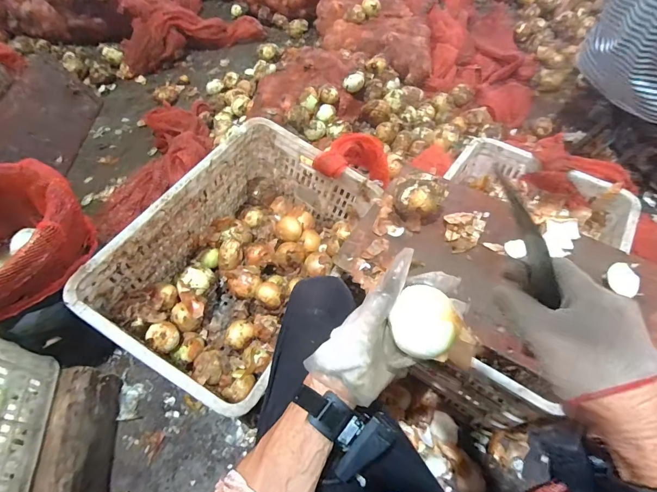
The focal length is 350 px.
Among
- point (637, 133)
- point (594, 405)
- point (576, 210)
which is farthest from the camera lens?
point (637, 133)

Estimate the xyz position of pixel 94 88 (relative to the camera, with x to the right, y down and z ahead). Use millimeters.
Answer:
(-981, -662, 1470)

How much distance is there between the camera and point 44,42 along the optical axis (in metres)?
1.556

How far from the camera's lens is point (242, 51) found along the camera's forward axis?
5.482 ft

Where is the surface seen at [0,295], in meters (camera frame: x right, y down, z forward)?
(-0.533, 0.080, 0.570)

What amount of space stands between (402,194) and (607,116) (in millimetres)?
927

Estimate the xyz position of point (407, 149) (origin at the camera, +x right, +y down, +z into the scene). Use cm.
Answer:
(26.0, -31.9, 115.5)

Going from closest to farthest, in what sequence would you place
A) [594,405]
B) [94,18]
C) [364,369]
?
1. [594,405]
2. [364,369]
3. [94,18]

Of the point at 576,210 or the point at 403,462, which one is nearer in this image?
the point at 403,462

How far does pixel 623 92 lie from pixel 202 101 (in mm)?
1292

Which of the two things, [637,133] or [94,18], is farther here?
[94,18]

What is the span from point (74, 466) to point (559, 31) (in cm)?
215.3

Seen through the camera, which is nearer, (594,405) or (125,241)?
(594,405)

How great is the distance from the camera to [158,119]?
122.6cm

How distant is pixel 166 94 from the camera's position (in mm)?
1389

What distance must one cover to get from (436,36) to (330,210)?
109.7cm

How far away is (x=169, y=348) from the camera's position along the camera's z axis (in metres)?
0.712

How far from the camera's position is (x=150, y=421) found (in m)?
0.769

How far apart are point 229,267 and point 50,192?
0.361 m

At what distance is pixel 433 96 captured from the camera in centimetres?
133.6

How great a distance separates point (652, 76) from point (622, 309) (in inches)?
36.34

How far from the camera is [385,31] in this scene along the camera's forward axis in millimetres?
1341

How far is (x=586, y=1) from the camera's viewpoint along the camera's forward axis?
1572 millimetres
